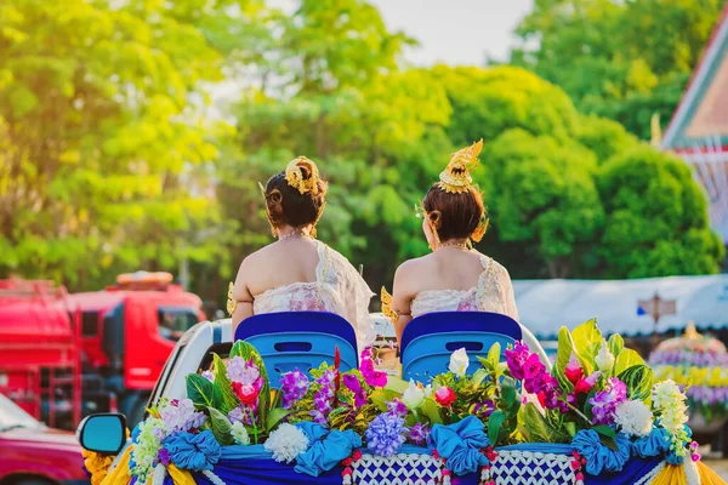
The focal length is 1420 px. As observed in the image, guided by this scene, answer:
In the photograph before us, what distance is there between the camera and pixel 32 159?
93.6 ft

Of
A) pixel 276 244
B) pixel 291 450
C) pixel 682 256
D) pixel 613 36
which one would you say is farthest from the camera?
pixel 613 36

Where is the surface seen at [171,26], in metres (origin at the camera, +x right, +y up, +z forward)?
(-3.90, 4.39, 28.81)

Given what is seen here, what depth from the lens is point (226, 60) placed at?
33125mm

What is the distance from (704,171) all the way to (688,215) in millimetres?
5906

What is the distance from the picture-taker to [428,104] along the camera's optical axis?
36312mm

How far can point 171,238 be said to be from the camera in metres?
31.7

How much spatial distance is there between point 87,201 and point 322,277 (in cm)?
2397

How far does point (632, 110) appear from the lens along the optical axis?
60.6 m

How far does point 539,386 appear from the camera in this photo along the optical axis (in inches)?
160

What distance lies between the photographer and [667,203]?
4241 cm

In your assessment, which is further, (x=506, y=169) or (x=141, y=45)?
(x=506, y=169)

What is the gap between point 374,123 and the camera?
35125mm

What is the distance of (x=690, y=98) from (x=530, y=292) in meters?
22.5

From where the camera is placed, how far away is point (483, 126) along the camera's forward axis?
42938 mm

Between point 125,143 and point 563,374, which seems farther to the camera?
point 125,143

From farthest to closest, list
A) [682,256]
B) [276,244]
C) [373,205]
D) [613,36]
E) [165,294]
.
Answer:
[613,36] > [682,256] > [373,205] > [165,294] > [276,244]

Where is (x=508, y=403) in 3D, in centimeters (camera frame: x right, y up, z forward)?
(41, -46, 402)

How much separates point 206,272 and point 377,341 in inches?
1255

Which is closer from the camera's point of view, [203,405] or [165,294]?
[203,405]

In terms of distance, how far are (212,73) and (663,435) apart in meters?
25.5

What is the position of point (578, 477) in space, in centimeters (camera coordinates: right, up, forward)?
(59, -65, 394)

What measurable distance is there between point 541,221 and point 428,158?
5.60 meters
